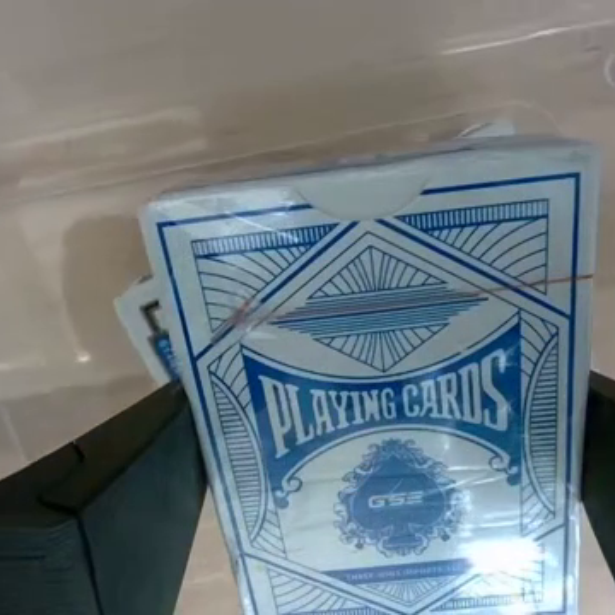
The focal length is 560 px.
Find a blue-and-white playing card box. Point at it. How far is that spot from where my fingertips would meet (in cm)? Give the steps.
Where the fingertips would meet: pixel (397, 398), depth ≈ 10.9 cm
Blue-and-white playing card box: pixel (378, 289), depth ≈ 8.3 cm
Ahead = object depth - fingertip depth = 8.3 - 10.9 = -2.6 cm
Right of the fingertips ≈ -0.5 cm
Down from the fingertips ≈ -2.1 cm
Straight-line distance = √(ahead² + right² + down²) = √((-2.6)² + (-0.5)² + (-2.1)²) = 3.4 cm
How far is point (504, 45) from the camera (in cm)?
13.0
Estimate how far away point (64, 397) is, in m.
0.136
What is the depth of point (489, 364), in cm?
8.7
